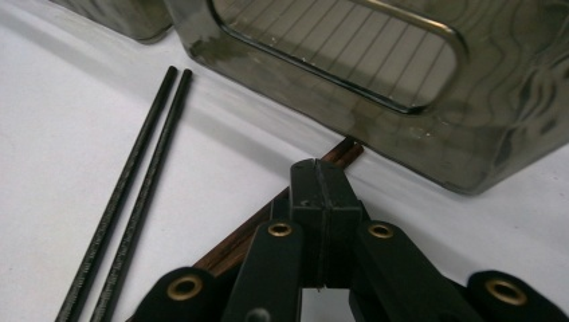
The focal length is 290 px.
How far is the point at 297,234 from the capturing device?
2.58 inches

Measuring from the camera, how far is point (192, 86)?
5.61 inches

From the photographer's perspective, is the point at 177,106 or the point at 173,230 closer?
the point at 173,230

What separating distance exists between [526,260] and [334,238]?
79mm

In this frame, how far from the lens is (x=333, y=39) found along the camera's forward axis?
0.086 metres

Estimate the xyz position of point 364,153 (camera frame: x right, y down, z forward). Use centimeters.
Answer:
(3.3, -0.3, 12.2)

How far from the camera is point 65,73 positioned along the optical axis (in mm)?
151

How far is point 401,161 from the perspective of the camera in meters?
0.115

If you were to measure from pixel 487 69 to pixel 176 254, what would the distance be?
110 millimetres

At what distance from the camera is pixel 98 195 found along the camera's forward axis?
119 mm

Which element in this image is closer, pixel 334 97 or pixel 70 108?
pixel 334 97

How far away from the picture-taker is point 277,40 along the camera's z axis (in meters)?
0.101

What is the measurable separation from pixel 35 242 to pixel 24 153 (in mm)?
45

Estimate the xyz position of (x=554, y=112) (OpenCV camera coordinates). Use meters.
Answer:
(0.063, -0.011, 0.067)

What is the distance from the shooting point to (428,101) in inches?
3.31

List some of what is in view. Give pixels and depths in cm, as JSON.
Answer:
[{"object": "brown chopsticks", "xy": [235, 247], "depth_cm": 8.9}]

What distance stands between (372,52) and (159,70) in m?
0.111
